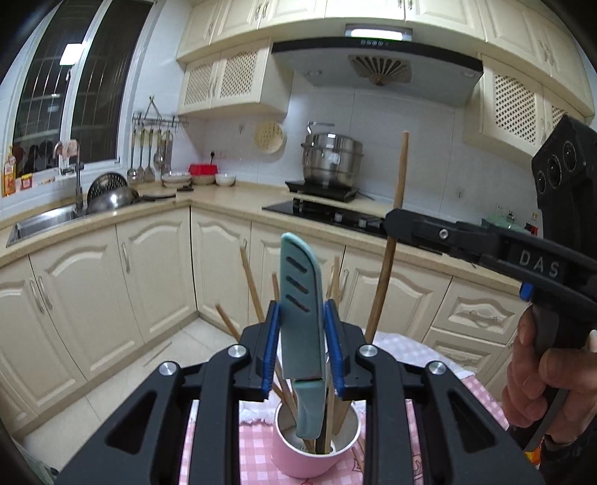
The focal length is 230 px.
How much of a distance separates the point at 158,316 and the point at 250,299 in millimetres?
545

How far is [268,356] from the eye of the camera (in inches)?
3.19

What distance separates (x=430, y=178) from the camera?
1083 millimetres

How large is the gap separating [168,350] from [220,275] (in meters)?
0.56

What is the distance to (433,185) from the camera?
1.09m

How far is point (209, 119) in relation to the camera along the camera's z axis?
1524mm

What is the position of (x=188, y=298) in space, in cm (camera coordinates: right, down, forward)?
(-68.0, 29.2, 124.8)

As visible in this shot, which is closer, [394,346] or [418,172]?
[394,346]

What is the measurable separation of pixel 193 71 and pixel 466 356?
7.544 feet

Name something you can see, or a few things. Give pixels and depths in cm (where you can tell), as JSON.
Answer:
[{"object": "black hob", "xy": [328, 214], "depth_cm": 97.1}, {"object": "teal knife", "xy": [298, 283], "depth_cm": 11.4}, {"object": "pink cup", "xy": [298, 459]}, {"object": "steel pot", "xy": [331, 160], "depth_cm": 93.2}, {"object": "pink checked cloth", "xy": [253, 448]}, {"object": "chopstick", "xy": [402, 168]}]

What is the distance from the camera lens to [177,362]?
100.2 cm

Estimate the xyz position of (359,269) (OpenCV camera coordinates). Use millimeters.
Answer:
(211, 71, 808)

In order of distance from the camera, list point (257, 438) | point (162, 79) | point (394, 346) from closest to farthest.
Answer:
point (257, 438) → point (394, 346) → point (162, 79)

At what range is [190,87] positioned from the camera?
3.875ft

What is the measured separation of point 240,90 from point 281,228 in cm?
88.2

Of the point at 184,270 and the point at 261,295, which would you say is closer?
the point at 261,295

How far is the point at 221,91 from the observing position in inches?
43.11

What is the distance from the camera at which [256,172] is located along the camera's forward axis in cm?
152.1
